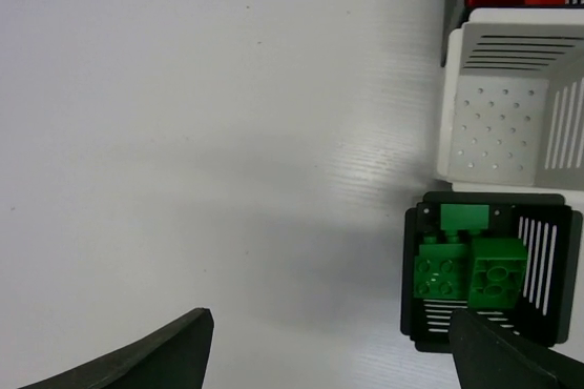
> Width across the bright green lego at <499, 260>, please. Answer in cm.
3.2 centimeters
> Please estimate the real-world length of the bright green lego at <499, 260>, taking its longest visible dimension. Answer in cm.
4.7 centimeters
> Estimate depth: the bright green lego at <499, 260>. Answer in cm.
25.9 centimeters
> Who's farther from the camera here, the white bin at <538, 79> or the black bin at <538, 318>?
the white bin
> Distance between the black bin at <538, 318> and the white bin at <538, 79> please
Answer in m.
0.168 meters
